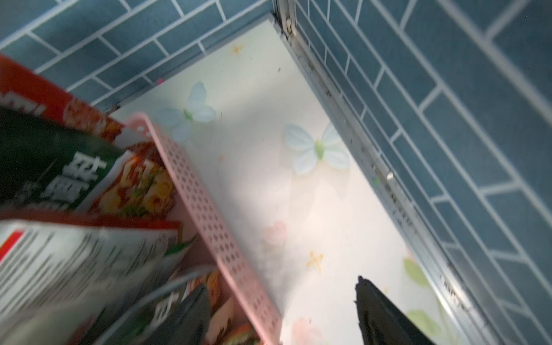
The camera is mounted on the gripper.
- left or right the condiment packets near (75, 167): left
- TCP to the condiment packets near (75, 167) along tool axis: 9.5 cm
